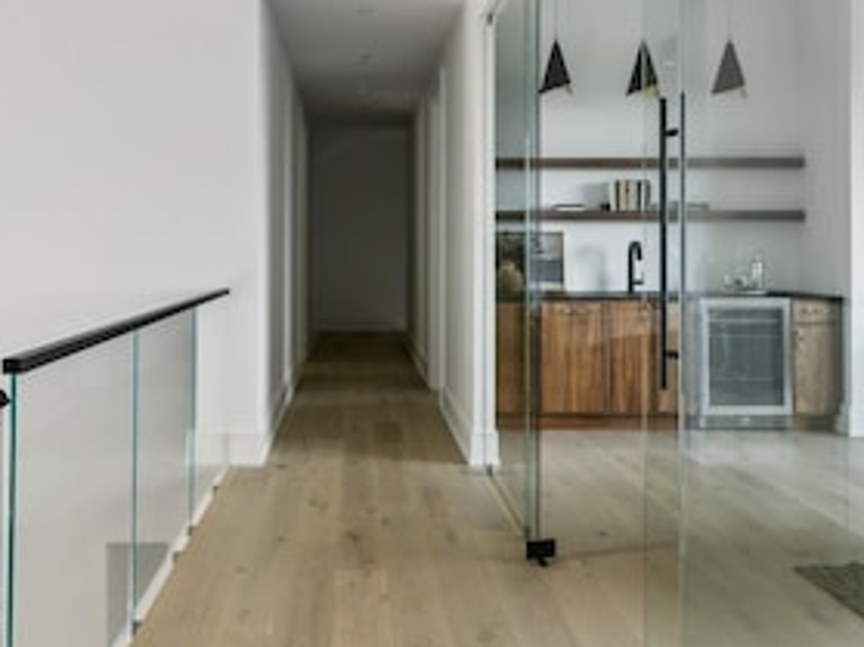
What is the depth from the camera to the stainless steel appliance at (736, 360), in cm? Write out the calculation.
Edges: (742, 296), (742, 422)
True size parallel to the image plane ≈ 25.3 cm
Apparent size = 422 - 296 = 126 px
Focal length ≈ 1000 px
Distance from the camera = focal length × true size / apparent size = 1000 × 25.3 / 126 = 200.8 cm
